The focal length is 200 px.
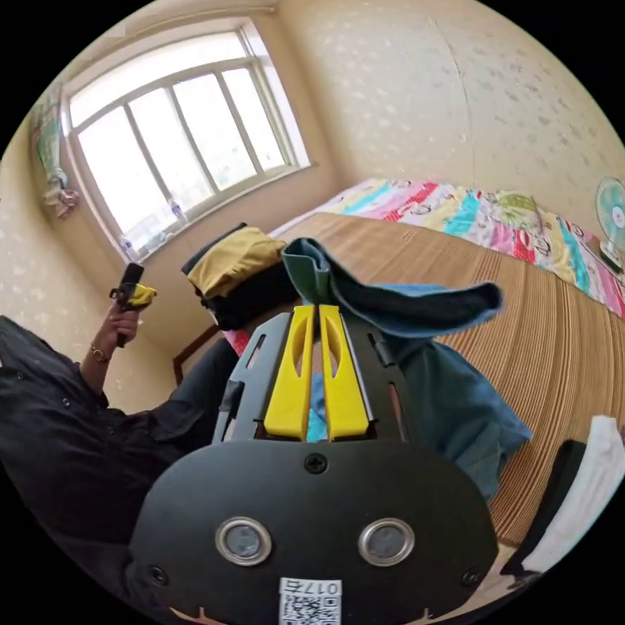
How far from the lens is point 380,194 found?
50.18 inches

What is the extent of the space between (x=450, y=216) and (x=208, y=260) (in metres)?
1.183

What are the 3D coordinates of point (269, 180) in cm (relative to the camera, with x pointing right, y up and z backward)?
(-39.8, 118.6, -153.5)

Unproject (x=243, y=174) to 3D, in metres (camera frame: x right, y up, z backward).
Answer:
(-0.660, 1.307, -1.552)

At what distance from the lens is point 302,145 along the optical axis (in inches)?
60.43

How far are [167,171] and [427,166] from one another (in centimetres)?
213.4

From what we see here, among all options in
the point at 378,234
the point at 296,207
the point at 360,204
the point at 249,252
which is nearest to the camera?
the point at 249,252

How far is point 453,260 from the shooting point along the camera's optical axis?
62.2 cm

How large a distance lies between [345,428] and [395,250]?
83.6cm

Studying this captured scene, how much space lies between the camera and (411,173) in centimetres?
129.1

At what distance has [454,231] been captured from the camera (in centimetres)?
73.1

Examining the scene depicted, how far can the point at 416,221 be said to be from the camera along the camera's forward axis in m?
0.872

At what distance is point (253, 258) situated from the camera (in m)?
0.632

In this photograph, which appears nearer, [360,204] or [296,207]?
[360,204]

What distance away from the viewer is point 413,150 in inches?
44.48

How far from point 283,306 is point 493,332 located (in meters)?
0.689

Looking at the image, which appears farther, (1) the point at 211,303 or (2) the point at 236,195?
(2) the point at 236,195

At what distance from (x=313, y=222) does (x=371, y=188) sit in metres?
0.674

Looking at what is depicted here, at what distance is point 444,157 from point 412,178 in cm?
34.9

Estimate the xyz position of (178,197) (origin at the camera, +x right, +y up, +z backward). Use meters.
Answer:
(-1.156, 0.978, -1.295)

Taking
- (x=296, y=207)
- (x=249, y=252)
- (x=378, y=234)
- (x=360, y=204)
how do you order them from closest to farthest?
(x=249, y=252)
(x=378, y=234)
(x=360, y=204)
(x=296, y=207)

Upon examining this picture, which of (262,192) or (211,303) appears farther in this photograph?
(262,192)

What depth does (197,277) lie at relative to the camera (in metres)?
0.684
